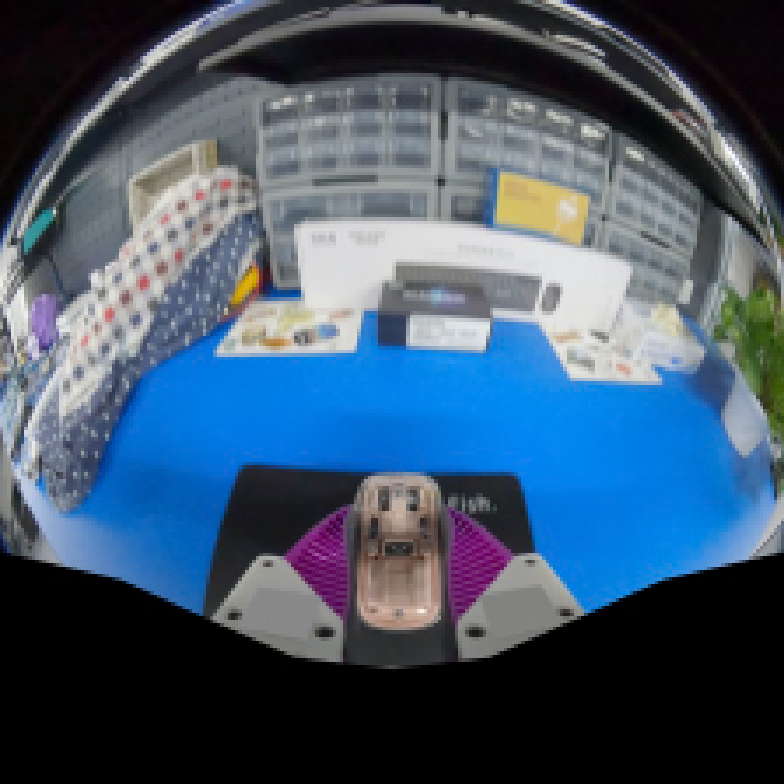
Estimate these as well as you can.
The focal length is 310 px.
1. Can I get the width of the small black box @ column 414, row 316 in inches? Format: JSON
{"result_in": 5.3}
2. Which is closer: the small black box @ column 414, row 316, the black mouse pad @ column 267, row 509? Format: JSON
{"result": "black mouse pad"}
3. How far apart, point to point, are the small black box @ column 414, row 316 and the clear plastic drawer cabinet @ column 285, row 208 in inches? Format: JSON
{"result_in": 11.4}
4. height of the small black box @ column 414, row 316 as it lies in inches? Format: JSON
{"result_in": 2.1}
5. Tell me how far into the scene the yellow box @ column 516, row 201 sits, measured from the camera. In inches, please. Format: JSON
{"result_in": 12.8}
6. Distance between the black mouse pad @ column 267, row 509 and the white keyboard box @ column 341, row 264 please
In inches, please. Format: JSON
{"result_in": 13.3}
